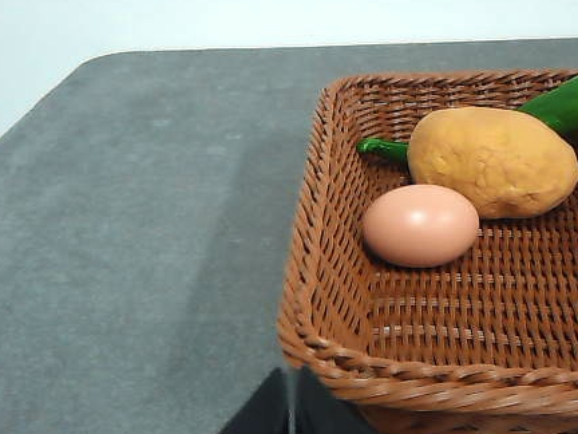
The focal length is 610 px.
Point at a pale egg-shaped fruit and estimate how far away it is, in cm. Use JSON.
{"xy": [420, 225], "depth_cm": 30.0}
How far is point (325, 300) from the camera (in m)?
0.25
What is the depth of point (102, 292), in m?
0.34
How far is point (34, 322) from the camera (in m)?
0.32
